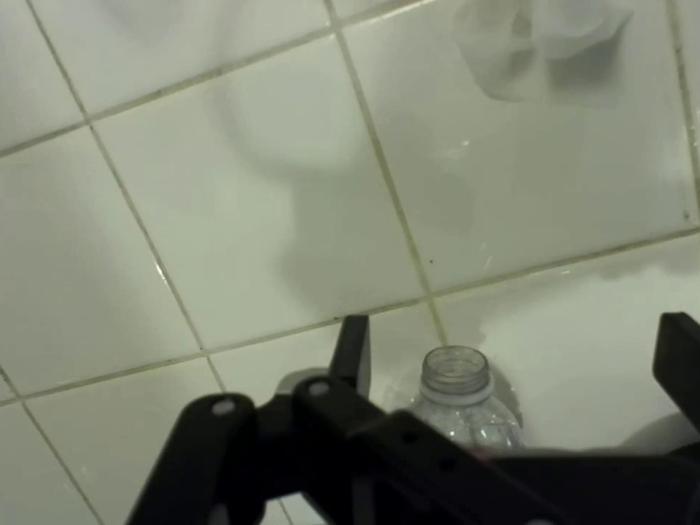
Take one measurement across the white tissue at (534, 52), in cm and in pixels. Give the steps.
Real size ≈ 5.3 cm
Endpoints: (461, 52), (615, 52)
Size in the image = 615 − 461 = 154 px
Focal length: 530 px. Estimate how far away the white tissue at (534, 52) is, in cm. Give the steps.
Distance = focal length × real size / size in the image = 530 × 5.3 / 154 = 18.2 cm
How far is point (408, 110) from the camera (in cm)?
20.1
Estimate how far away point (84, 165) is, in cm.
22.8
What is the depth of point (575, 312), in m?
0.220
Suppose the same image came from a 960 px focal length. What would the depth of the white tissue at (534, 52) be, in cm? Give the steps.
Distance = focal length × real size / size in the image = 960 × 5.3 / 154 = 33.0 cm
